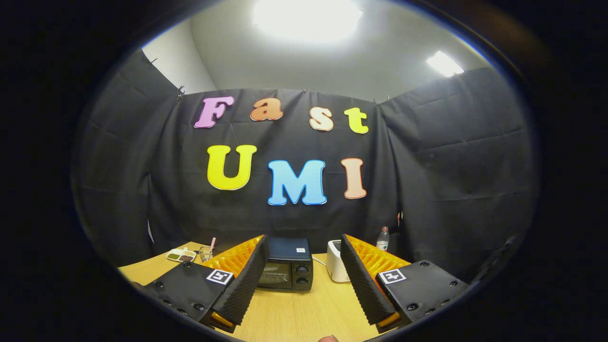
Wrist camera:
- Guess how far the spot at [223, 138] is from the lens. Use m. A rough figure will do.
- 0.91 metres from the camera.
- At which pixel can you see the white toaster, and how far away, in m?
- [336, 266], 0.46 metres
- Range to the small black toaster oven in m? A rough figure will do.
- Looks like 0.38 metres.
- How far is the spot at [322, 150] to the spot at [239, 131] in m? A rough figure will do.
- Roughly 0.58 metres in a straight line.
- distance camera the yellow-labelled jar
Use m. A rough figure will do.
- No yellow-labelled jar in view, so I can't say.
